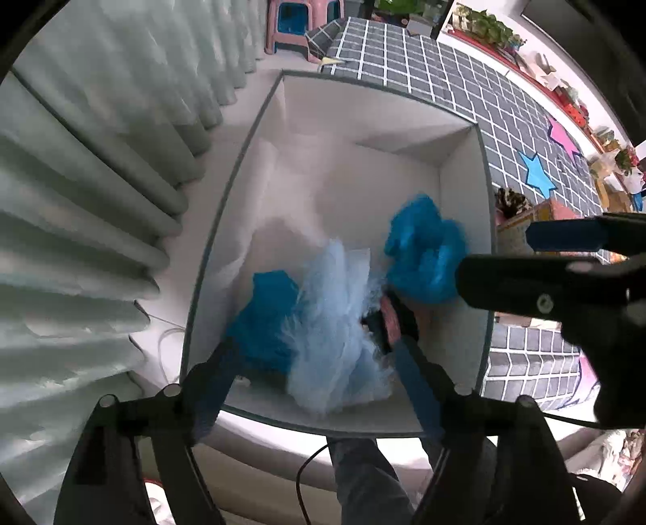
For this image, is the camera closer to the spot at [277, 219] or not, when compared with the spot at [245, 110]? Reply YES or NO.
YES
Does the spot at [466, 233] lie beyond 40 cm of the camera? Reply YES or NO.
NO
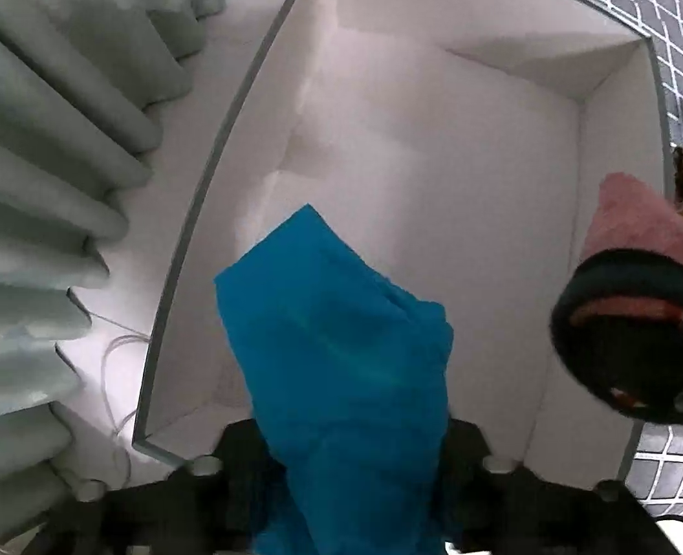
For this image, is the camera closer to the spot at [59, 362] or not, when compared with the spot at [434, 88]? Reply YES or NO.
NO
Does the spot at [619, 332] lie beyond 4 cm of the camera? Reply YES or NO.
YES
